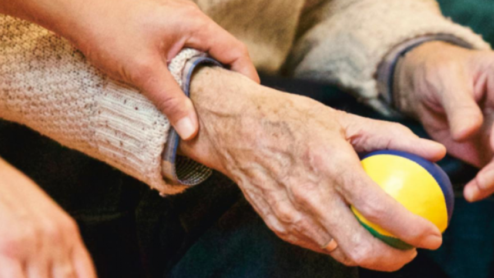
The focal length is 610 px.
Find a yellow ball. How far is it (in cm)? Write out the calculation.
Position in the image: (409, 190)
Edges: (365, 156), (448, 220)
Apparent size = √((448 − 365)² + (220 − 156)²) = 105 px
Actual size ≈ 6.3 cm
Distance = focal length × actual size ÷ apparent size = 610 × 6.3 ÷ 105 = 36.6 cm
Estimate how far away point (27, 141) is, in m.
0.517
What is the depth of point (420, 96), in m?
0.520
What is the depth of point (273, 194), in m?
0.396
